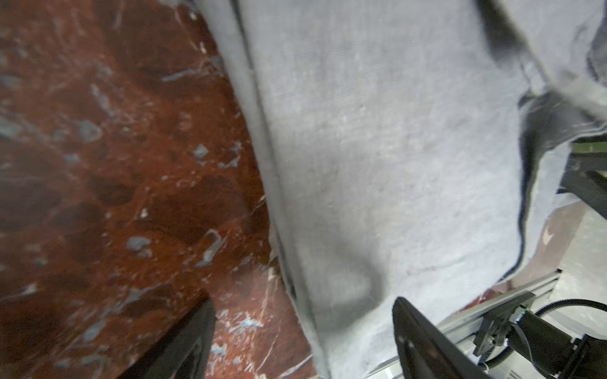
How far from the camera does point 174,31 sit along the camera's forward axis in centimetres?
6.5

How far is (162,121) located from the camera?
0.070 m

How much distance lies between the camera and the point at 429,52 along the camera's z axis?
2.89 inches

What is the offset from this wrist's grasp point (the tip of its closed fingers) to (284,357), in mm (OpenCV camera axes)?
(-10, 47, 38)

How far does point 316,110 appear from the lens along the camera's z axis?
0.077 meters

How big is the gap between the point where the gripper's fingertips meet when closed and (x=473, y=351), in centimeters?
38.7

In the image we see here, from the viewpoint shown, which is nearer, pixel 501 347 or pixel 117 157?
pixel 117 157

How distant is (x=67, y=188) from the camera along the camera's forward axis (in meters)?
0.064

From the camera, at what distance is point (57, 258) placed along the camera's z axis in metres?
0.067

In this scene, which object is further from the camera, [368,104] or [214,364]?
[214,364]

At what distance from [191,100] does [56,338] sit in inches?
3.51

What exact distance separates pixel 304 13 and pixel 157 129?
58 mm

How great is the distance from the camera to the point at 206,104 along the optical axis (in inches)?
2.91

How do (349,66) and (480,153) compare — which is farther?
(480,153)

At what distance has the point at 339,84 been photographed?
7.1 cm

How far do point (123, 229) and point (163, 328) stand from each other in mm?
46

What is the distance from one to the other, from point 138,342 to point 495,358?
56.3cm

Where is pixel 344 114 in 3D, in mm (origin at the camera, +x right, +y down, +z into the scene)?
(15, -25, 76)

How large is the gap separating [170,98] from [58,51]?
0.083 ft

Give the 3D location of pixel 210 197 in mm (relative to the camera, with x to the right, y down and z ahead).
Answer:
(-36, 3, 83)

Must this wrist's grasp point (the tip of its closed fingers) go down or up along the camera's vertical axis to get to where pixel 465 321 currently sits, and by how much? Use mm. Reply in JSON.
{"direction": "down", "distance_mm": 109}

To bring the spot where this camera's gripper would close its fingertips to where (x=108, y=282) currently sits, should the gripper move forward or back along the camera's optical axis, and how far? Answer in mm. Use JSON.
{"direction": "back", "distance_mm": 19}

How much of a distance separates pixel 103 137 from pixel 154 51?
0.094 ft

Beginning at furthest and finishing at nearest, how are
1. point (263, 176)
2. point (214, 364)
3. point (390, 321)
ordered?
point (390, 321) → point (214, 364) → point (263, 176)

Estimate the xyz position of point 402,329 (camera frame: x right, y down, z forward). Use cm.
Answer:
(3.9, 5.1, 8.2)

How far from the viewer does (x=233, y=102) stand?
0.253 feet

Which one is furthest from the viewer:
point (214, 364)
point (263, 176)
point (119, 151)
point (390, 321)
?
point (390, 321)
